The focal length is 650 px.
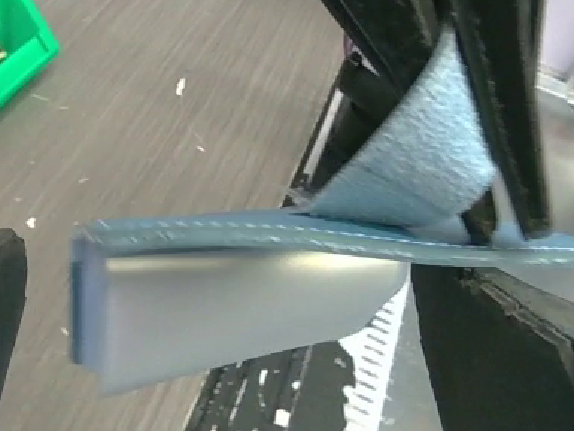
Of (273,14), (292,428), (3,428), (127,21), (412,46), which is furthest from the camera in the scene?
(273,14)

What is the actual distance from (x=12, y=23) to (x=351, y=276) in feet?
1.978

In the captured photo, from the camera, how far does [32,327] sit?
0.489 metres

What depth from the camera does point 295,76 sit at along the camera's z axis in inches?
29.86

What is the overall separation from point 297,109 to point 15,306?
1.983 feet

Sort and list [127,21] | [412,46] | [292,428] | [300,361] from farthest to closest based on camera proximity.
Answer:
[127,21], [300,361], [292,428], [412,46]

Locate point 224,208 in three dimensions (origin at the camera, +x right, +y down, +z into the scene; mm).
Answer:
(-61, -8, 611)

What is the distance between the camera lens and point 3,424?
1.457ft

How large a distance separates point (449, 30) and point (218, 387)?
0.442 meters

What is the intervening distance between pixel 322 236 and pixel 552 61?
0.888 m

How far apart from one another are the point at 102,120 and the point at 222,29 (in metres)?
0.221

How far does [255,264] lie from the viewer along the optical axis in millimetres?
113

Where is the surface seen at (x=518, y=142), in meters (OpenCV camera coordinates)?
(0.039, -0.013, 0.112)

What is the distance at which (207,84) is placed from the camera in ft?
2.319

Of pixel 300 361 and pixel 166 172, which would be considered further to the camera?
pixel 166 172

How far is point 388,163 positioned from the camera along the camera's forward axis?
0.109 m

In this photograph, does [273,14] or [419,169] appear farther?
[273,14]

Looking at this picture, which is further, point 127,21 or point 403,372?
point 127,21

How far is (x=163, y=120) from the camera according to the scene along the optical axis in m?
0.657

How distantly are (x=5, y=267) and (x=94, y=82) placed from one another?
0.569 m

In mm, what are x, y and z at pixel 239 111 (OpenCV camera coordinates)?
(-53, -115, 697)

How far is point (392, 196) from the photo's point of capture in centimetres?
11.1

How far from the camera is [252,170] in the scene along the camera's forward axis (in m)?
0.649
